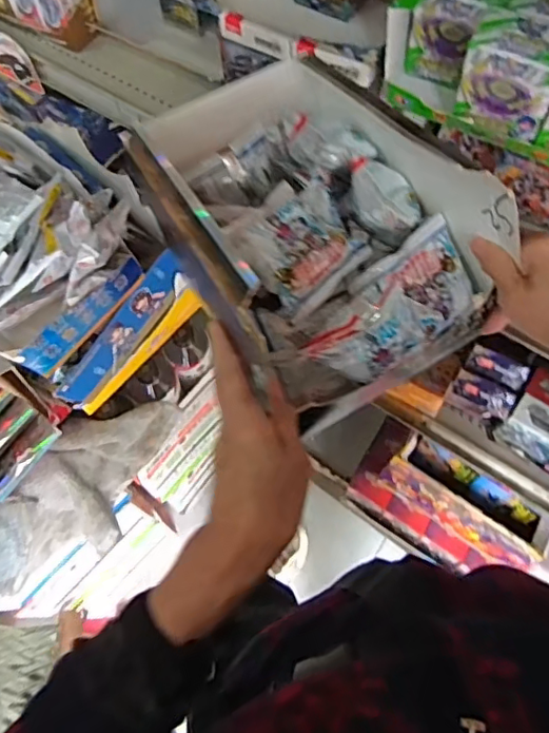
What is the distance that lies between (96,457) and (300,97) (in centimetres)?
51.0

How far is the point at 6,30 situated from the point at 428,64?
0.614 m

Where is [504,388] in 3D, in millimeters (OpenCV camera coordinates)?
(303, 22, 826)

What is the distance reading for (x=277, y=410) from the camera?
366 mm

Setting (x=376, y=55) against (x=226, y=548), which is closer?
(x=226, y=548)

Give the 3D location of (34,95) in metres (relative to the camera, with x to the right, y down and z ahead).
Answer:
(-0.370, -0.417, 0.852)

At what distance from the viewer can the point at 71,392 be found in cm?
65.8

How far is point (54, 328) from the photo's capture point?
544 mm

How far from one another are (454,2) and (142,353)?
0.507 m

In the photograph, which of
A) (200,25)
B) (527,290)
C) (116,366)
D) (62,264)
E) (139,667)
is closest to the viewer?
(139,667)

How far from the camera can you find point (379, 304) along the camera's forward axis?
37.3 centimetres

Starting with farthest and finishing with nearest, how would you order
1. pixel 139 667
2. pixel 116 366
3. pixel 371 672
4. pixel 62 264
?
pixel 116 366 → pixel 62 264 → pixel 139 667 → pixel 371 672

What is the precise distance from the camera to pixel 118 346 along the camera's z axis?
2.229 ft

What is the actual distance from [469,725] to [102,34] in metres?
0.888

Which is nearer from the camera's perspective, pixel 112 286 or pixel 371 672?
pixel 371 672

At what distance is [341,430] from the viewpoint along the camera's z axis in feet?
4.095

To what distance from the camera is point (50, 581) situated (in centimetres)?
91.8

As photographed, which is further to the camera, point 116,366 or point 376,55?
point 116,366

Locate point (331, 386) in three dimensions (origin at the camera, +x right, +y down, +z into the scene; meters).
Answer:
(0.040, 0.011, 0.443)

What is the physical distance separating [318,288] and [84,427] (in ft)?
1.489

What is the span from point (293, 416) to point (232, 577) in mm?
94

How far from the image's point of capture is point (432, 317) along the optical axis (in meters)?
0.404

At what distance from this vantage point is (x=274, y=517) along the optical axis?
0.352 meters
